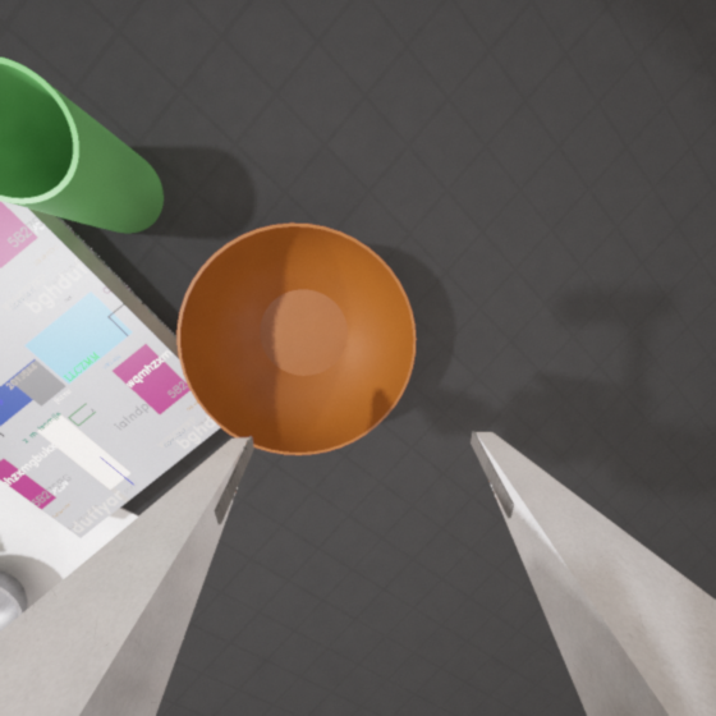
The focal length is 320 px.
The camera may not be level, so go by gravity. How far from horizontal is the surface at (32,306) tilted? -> about 0 degrees
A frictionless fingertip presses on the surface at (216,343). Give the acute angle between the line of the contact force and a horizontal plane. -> about 32 degrees
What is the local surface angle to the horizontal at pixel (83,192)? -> about 90 degrees
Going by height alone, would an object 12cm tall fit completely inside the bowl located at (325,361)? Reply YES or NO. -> NO
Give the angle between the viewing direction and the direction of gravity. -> about 15 degrees
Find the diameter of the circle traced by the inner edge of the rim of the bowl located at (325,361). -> about 15cm
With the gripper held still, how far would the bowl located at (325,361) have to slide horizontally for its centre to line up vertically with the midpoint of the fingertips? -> about 4cm
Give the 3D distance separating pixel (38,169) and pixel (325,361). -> about 22cm
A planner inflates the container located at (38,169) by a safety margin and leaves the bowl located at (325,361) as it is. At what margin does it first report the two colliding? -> about 6cm
